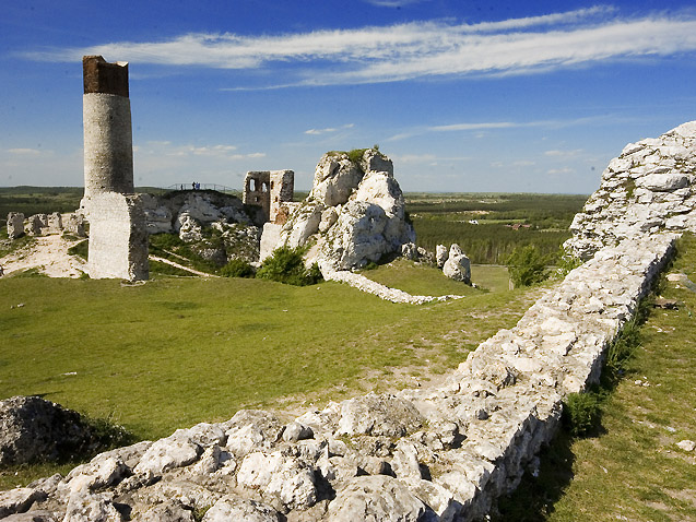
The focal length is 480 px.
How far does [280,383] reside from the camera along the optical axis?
1033cm

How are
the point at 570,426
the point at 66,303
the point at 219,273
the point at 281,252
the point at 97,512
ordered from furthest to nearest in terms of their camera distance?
the point at 219,273
the point at 281,252
the point at 66,303
the point at 570,426
the point at 97,512

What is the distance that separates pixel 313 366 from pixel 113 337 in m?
7.64

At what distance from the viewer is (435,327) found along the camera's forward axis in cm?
1339

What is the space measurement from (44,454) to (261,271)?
24.1 m

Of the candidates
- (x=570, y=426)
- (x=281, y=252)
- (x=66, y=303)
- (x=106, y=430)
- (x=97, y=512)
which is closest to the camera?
(x=97, y=512)

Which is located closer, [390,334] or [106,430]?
[106,430]

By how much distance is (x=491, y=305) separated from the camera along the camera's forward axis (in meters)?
14.8

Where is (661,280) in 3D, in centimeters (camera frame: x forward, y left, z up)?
(1164, -755, -46)

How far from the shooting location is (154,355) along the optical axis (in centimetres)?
1331

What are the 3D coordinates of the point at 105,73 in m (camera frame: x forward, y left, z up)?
(37.13, 19.07, 14.73)

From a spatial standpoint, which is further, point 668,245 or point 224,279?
point 224,279

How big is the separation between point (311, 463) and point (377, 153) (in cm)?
3255

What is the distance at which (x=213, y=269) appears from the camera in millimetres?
39411

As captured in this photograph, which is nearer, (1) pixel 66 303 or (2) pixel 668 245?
(2) pixel 668 245

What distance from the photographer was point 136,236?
81.9 feet

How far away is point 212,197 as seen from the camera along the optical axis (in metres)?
46.8

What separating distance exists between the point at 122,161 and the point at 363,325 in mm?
32163

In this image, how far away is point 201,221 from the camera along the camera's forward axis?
45014mm

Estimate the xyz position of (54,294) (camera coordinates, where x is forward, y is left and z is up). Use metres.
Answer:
(20.27, 12.64, -1.43)

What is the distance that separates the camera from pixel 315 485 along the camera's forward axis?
148 inches

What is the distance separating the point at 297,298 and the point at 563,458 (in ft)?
56.4

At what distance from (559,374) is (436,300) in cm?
1257
